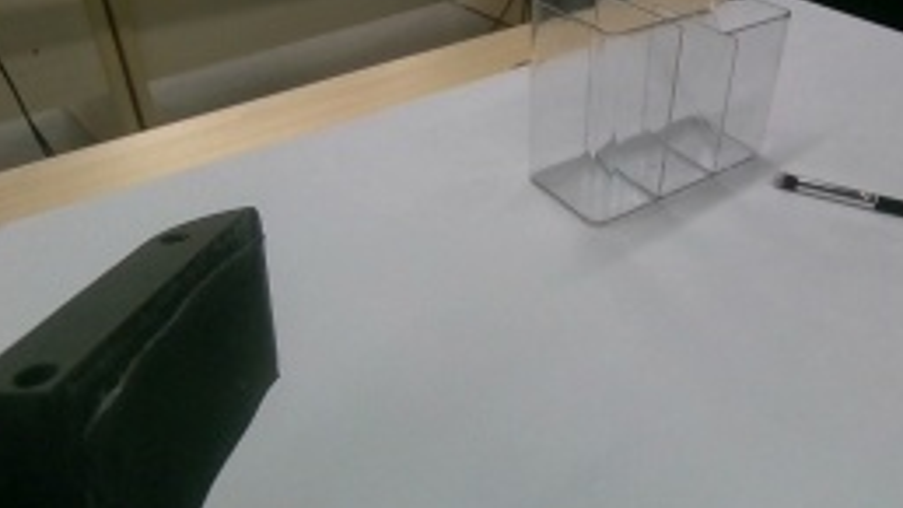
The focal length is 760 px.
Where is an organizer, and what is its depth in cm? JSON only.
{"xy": [656, 61], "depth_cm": 33.9}
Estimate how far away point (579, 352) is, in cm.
30.0
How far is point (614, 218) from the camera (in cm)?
37.7
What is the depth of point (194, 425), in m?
0.074
